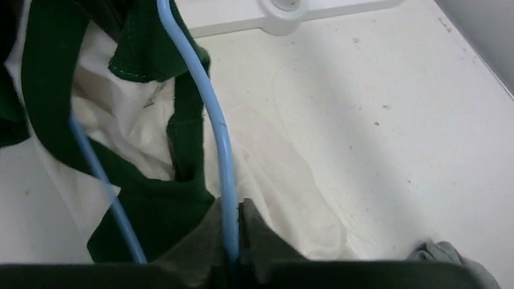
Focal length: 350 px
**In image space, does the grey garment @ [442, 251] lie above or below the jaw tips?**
below

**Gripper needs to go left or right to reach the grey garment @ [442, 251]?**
right

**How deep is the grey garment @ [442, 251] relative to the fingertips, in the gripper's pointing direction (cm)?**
approx. 6.0 cm

